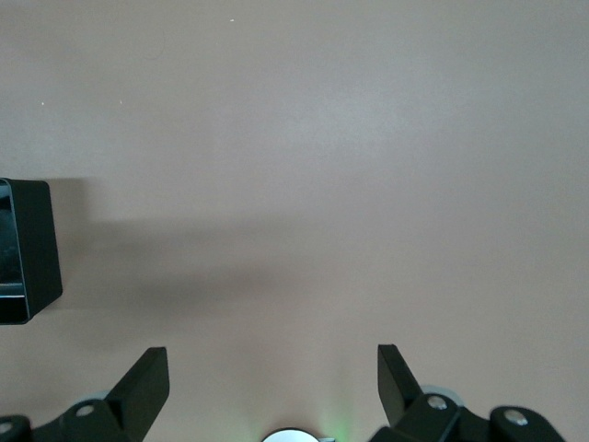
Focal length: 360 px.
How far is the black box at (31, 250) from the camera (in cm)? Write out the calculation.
Physical size ≈ 22.9 cm
Edge pixels: (31, 180), (31, 318)
Size in the image = 318 − 180 = 138 px
Depth = focal length × physical size ÷ size in the image = 360 × 22.9 ÷ 138 = 59.7 cm
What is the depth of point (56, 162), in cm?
64.6
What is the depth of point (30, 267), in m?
0.584
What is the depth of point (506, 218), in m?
0.659
